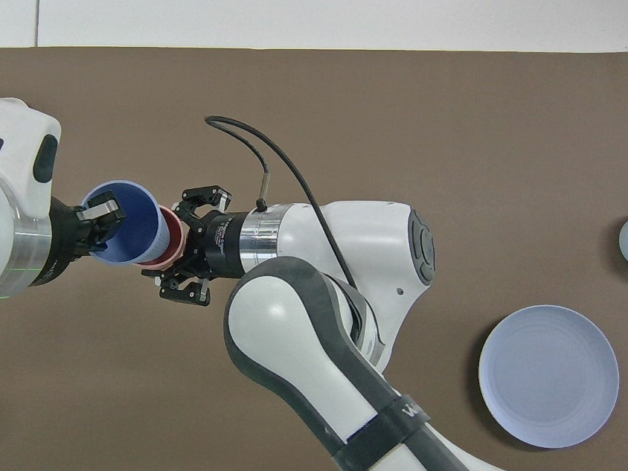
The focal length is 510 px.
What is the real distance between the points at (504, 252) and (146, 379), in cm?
63.1
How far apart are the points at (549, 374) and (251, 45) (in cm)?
74.9
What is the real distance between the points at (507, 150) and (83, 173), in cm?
73.4
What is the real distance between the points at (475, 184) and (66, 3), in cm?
79.1
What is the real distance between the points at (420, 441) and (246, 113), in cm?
68.8
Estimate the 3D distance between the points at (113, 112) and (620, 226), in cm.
88.7
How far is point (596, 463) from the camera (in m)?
0.816
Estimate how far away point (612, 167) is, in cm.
87.9
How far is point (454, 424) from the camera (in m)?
0.832
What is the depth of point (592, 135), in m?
0.883
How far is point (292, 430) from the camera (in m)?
0.829
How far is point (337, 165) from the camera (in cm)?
88.1
